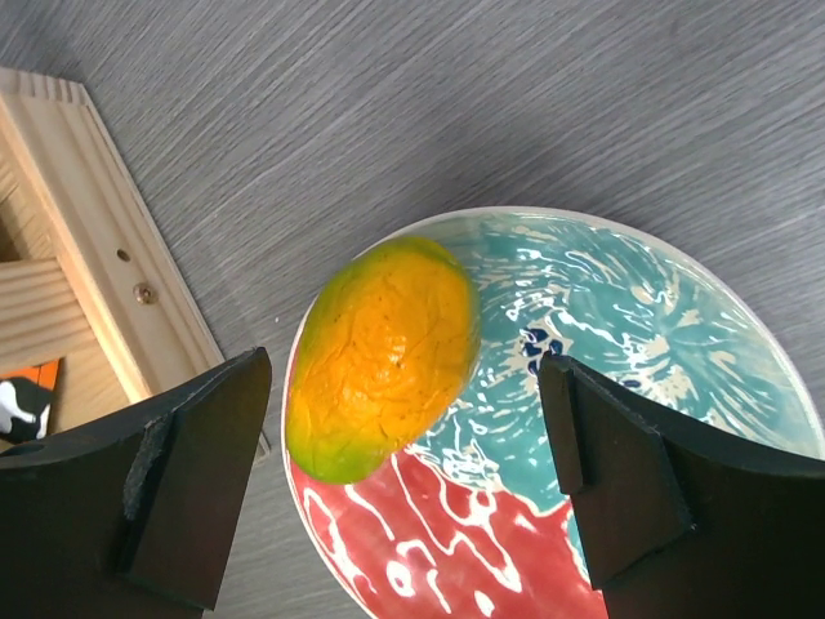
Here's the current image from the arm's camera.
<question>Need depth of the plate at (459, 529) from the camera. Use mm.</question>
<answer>The plate at (459, 529) sits about 232 millimetres away.</answer>
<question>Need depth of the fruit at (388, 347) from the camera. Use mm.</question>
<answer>The fruit at (388, 347) sits about 156 millimetres away.</answer>
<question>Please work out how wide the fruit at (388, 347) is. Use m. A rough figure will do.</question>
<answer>Just about 0.06 metres.</answer>
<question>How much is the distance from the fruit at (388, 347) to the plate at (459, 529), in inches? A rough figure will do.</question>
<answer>Roughly 5 inches in a straight line.</answer>
